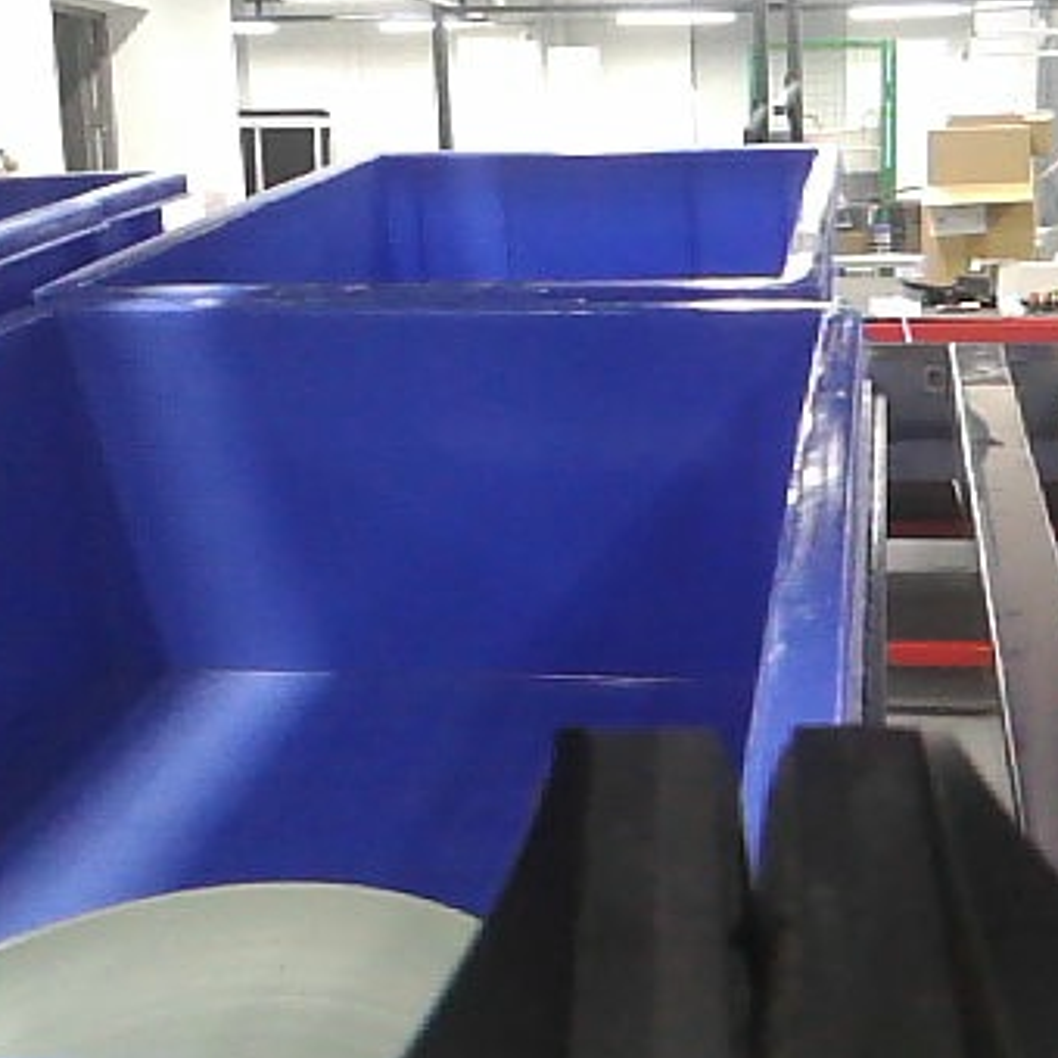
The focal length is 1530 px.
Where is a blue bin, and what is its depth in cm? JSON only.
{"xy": [695, 225], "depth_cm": 109.2}
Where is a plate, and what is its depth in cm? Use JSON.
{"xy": [266, 978], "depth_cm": 46.6}
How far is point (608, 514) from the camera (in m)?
0.654
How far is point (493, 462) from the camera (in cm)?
65.0
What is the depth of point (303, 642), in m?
0.677
